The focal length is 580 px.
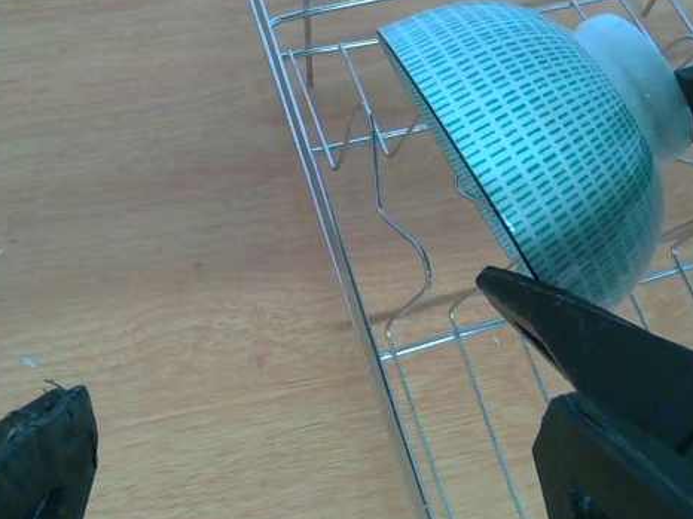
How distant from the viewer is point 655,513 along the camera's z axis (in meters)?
0.068

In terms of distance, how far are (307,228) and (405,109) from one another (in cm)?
9.6

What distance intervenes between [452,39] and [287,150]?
0.189m

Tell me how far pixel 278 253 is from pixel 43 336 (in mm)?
121

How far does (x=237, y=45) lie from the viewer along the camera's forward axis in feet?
1.125

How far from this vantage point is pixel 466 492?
275 mm

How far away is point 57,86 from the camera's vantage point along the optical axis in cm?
32.0

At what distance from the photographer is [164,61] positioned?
0.333 m

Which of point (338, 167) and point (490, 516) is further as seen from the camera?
point (338, 167)

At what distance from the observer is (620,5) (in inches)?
15.17

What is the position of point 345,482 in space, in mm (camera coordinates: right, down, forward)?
(-1, 100, 270)

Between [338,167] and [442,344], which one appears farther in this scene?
[338,167]

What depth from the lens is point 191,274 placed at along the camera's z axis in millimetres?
294

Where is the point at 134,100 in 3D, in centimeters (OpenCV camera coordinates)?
(-12.2, -9.2, 32.3)

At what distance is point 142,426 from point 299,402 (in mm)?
73

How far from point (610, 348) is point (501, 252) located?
211 millimetres

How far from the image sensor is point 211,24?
34.6 centimetres

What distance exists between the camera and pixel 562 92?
0.451 feet

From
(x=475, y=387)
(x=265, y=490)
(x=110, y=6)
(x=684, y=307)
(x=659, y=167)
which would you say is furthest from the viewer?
(x=110, y=6)

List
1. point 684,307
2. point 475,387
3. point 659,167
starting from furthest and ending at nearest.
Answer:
point 684,307
point 475,387
point 659,167

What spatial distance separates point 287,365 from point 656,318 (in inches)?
7.60

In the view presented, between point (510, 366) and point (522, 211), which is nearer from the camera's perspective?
point (522, 211)

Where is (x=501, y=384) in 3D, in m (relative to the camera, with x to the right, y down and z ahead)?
(0.075, 0.060, 0.293)
